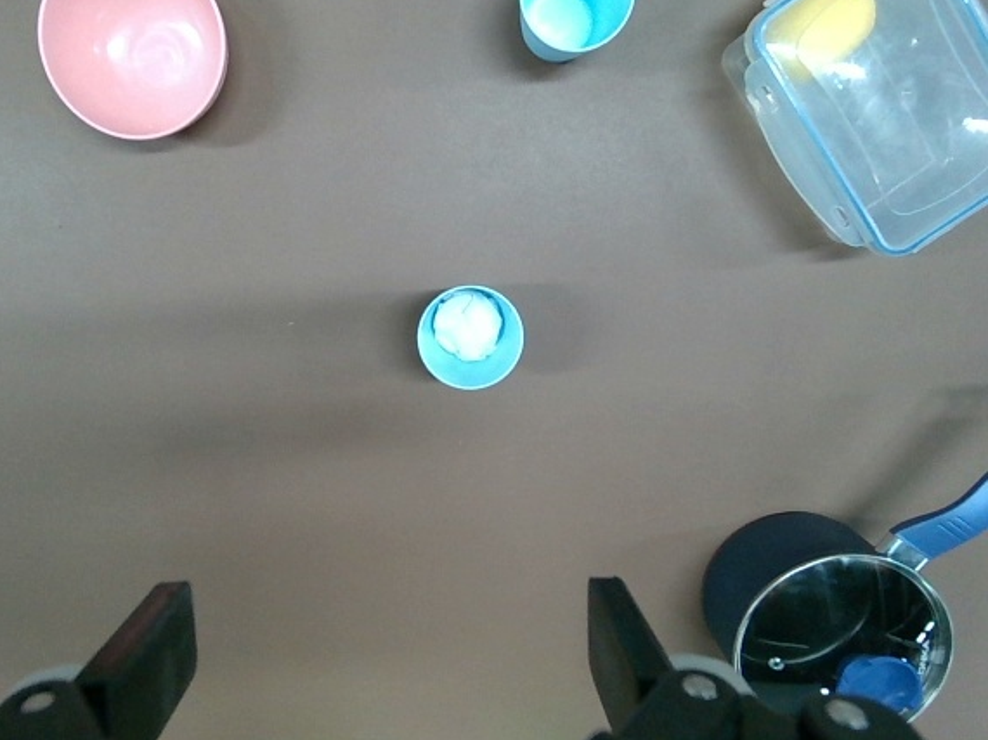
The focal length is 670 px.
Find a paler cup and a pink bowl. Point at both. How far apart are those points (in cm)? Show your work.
Paler cup: at (468, 340), depth ≈ 54.3 cm
Pink bowl: at (134, 38), depth ≈ 51.3 cm
Offset in the image plane ≈ 34.8 cm
Depth offset = 54.3 - 51.3 = 3.0 cm
Total distance = sqrt(offset in the image plane^2 + depth offset^2) = sqrt(34.8^2 + 3.0^2) = 34.9 cm
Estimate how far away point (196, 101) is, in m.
0.52
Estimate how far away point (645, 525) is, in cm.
59.6
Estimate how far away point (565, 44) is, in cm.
51.3
